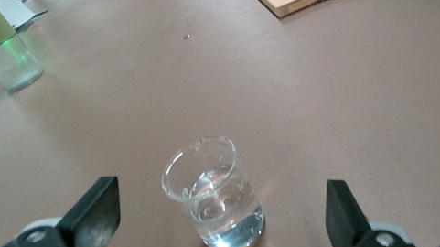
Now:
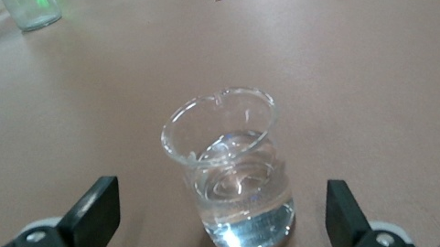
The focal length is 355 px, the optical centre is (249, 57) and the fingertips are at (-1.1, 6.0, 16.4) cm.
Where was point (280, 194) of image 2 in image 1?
[250, 205]
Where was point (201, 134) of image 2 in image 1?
[189, 174]
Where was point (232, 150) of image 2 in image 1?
[213, 181]
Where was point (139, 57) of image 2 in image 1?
[126, 104]
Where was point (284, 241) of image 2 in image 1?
[259, 238]
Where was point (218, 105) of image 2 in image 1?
[197, 151]
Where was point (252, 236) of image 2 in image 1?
[235, 239]
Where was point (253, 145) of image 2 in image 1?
[227, 176]
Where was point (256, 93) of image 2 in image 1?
[221, 139]
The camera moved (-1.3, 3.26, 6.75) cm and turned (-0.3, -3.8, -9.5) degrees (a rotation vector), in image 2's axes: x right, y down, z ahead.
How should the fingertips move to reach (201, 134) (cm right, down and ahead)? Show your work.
Same point in image 1: (189, 174)
Lens distortion: small
Corrected for the turn = (189, 174) rotated by (0.3, 3.8, 9.5) degrees = (195, 161)
Shift in y = 161 - 134 = 27 px
Pixels from centre = 161 - 57 = 104 px
Depth = (focal length · move down - pixels from centre · move ahead) / shift = (355 · 3.26 - 104 · 6.75) / 27 = (1157.3 - 702) / 27 = 455.3 / 27 = 16.9 cm
Right of the camera = (x - centre x) · depth / focal length = (201 - 249) · 16.9 / 355 = -2.3 cm
Down from the camera = (y - centre y) · depth / focal length = (134 - 57) · 16.9 / 355 = 3.7 cm
Offset = (right, down, depth) - fingertips = (-2.3, 3.7, 16.9) - (-1.1, 6.0, 16.4) = (-1.2, -2.3, 0.5) cm
Is that point where the fingertips would close? no
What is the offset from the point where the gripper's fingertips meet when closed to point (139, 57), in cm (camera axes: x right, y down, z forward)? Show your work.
Same point in image 1: (126, 104)
Lens distortion: small
Corrected for the turn = (126, 104) rotated by (0.3, 3.8, 9.5) degrees = (146, 83)
Shift in y = 83 - 57 = 26 px
Pixels from centre = 83 - 57 = 26 px
Depth = (focal length · move down - pixels from centre · move ahead) / shift = (355 · 3.26 - 26 · 6.75) / 26 = (1157.3 - 175.5) / 26 = 981.8 / 26 = 37.8 cm
Right of the camera = (x - centre x) · depth / focal length = (139 - 249) · 37.8 / 355 = -11.7 cm
Down from the camera = (y - centre y) · depth / focal length = (57 - 57) · 37.8 / 355 = 0.0 cm
Offset = (right, down, depth) - fingertips = (-11.7, 0.0, 37.8) - (-1.1, 6.0, 16.4) = (-10.6, -6.0, 21.4) cm
Is that point where the fingertips would close? no
